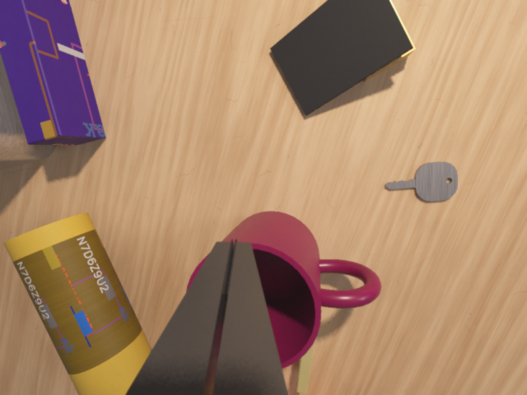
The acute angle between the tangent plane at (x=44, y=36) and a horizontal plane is 90 degrees.
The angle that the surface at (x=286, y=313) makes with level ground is 90 degrees.
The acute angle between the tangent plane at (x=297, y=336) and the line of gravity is 0 degrees.
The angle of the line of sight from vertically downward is 13 degrees.
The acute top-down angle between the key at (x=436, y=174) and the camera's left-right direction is 6 degrees.
